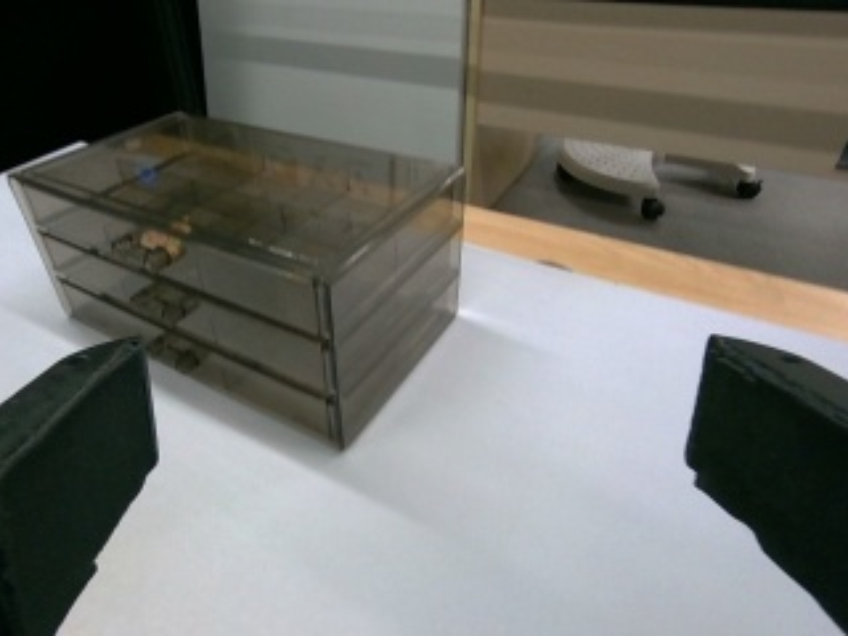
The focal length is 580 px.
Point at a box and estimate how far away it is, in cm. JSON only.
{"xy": [253, 245], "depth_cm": 25.6}
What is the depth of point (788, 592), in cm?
22.6
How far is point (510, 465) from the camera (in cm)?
28.1
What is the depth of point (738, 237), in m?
1.588
